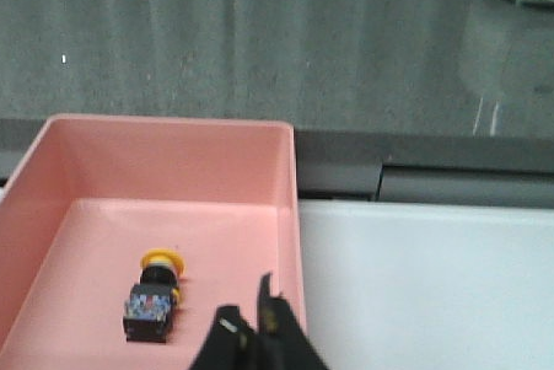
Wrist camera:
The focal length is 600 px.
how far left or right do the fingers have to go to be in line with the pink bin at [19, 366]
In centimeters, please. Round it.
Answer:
left 18 cm
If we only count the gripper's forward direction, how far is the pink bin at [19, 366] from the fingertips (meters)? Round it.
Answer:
approx. 0.29 m
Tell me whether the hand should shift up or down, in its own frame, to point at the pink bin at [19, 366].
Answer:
down
